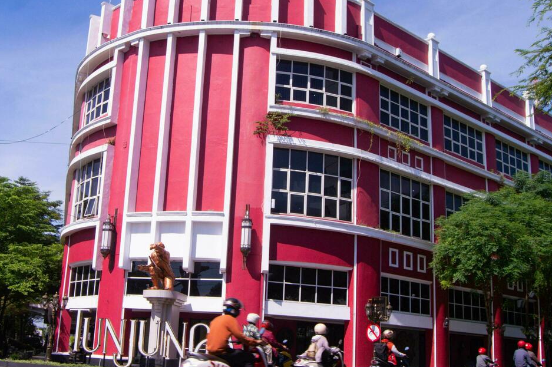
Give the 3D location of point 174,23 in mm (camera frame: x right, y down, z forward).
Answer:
(-3998, -6306, 27346)

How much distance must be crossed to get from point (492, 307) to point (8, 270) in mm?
23659

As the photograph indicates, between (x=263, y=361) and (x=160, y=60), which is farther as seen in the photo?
(x=160, y=60)

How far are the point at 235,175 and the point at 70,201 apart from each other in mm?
9472

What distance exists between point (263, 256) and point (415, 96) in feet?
36.7

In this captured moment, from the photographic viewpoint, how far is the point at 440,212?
106 feet

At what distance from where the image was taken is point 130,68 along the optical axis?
28.5 m

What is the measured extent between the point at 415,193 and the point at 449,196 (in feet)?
10.9

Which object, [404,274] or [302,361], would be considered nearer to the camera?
[302,361]

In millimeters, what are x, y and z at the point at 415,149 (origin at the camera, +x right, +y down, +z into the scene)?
(6037, -1501, 31001)

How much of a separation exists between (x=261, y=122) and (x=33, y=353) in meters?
18.7

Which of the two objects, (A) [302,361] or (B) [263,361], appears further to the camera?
(A) [302,361]

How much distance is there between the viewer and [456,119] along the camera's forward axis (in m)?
34.3

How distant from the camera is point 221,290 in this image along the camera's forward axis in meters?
25.2

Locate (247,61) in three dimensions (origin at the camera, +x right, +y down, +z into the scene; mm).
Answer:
(-1105, -4755, 27202)

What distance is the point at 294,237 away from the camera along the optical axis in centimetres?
2585

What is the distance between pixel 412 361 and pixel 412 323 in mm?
1757

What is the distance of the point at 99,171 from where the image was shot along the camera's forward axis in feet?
95.4

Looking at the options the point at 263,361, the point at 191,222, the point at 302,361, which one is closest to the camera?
the point at 263,361

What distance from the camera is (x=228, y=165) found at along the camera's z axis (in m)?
25.9

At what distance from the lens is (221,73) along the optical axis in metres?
27.2

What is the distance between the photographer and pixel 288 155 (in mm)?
26692

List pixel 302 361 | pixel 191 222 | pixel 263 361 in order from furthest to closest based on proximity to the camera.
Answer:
pixel 191 222, pixel 302 361, pixel 263 361
